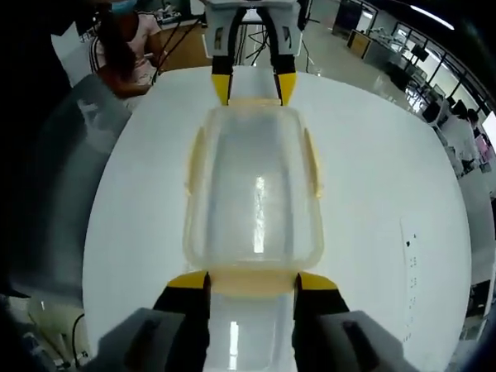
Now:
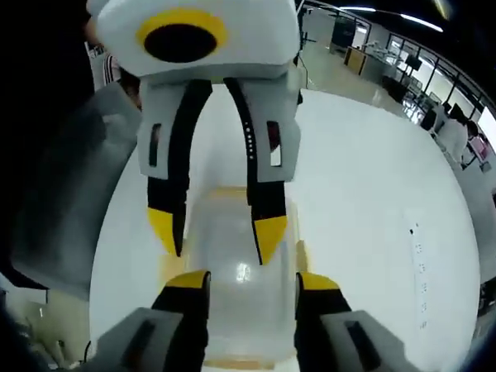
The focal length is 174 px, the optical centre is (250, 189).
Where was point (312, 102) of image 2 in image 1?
[312, 86]
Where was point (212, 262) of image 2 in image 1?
hidden
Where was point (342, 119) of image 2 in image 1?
[342, 108]
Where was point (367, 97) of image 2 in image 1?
[369, 83]
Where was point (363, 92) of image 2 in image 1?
[365, 77]
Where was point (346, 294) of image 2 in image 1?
hidden
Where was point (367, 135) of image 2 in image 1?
[368, 127]
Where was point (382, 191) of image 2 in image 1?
[380, 193]
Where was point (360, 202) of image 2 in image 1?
[355, 207]
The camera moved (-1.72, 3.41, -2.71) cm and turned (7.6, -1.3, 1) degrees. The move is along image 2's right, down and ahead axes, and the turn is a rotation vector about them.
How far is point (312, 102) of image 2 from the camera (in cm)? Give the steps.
In image 1: (312, 86)
Lens distortion: too large to triangulate
Estimated depth: about 44.4 cm
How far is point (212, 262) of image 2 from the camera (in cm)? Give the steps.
In image 1: hidden, so can't triangulate
Estimated depth: about 20.7 cm
